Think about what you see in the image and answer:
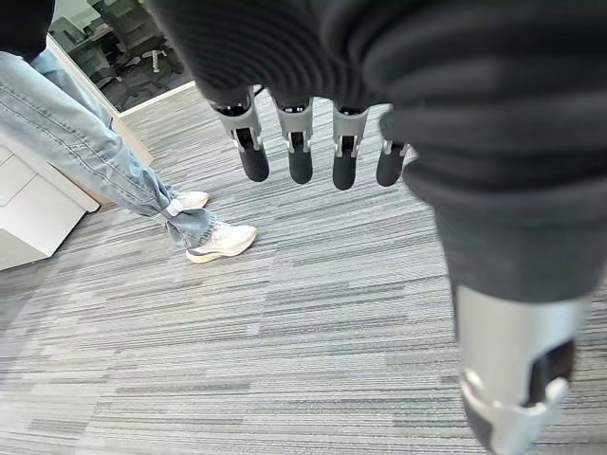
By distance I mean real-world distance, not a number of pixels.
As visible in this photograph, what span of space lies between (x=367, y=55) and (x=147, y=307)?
3.197 feet

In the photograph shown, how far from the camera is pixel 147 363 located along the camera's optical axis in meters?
0.735

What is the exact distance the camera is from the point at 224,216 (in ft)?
3.347

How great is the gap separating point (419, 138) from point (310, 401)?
0.557 metres

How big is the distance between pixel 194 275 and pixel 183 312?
123 millimetres

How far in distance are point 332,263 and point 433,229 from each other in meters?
0.242

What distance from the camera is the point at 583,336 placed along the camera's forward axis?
0.439 m

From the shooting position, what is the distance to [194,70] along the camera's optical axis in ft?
0.263

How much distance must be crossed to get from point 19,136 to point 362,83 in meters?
0.913

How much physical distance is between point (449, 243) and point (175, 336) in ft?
2.686

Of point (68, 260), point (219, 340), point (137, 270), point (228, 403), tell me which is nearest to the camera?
point (228, 403)

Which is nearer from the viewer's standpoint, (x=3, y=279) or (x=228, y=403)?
(x=228, y=403)

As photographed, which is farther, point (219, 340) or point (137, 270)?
point (137, 270)

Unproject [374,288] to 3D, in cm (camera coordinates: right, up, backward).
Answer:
(13.4, -9.2, -62.2)

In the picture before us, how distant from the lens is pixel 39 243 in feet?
4.244

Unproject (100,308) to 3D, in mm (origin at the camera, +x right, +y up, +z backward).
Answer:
(-676, -205, -957)

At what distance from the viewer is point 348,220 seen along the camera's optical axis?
79.7cm

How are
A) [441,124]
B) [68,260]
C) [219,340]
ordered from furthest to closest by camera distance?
[68,260] → [219,340] → [441,124]

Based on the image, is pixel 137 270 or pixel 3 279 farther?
pixel 3 279

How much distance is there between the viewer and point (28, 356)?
938mm

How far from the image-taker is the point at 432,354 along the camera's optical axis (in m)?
0.500

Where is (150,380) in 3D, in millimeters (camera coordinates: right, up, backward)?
(-375, -319, -698)

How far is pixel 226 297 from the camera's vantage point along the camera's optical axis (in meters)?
0.778
